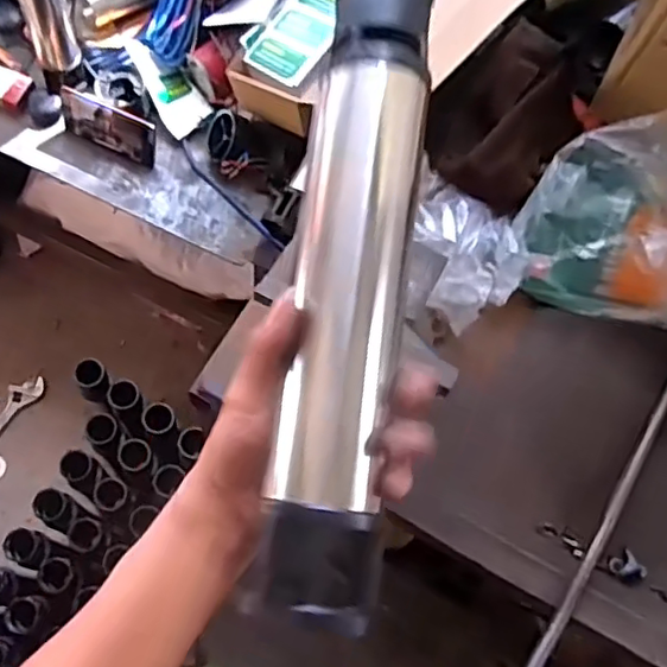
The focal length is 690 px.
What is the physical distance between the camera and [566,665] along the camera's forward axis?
128.8cm

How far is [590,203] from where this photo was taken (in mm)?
855

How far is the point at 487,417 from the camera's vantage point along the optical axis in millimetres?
848

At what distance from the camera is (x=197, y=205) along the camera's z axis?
1.054m

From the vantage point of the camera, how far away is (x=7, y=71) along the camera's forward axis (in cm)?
110.3

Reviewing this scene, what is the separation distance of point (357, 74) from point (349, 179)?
0.062 m

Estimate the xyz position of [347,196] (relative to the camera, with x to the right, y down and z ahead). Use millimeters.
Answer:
(5, -72, 381)

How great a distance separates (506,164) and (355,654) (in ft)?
3.314

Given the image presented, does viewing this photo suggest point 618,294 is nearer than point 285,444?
No

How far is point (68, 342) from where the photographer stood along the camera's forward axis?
62.95 inches

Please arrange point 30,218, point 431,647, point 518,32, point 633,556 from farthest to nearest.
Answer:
point 30,218 > point 431,647 > point 518,32 > point 633,556

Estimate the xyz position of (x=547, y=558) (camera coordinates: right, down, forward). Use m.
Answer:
(0.232, 0.252, 0.790)

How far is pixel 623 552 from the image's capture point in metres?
0.813

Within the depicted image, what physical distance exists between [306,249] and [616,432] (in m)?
0.608

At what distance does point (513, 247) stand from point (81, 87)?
73.7 centimetres

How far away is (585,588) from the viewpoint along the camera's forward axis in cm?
77.6

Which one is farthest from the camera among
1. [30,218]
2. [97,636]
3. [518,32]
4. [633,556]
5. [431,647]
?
[30,218]

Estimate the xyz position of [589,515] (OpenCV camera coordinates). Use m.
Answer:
(0.284, 0.209, 0.819)

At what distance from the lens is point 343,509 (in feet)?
1.112

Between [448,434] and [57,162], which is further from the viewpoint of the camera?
[57,162]

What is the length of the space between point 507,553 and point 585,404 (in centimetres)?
20.4

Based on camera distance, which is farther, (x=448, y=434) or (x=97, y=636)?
(x=448, y=434)

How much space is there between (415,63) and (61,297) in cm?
139.9
